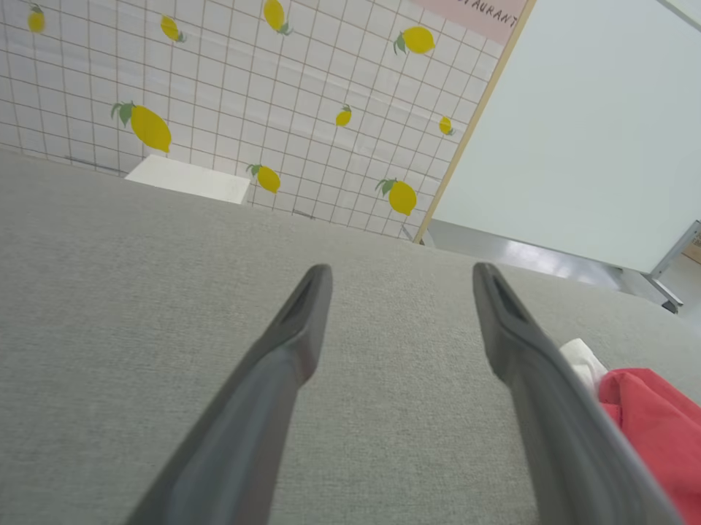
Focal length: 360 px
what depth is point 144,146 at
816 mm

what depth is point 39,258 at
250 mm

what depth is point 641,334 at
430 mm

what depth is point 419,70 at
736 mm

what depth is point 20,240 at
258 mm

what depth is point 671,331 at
475 mm

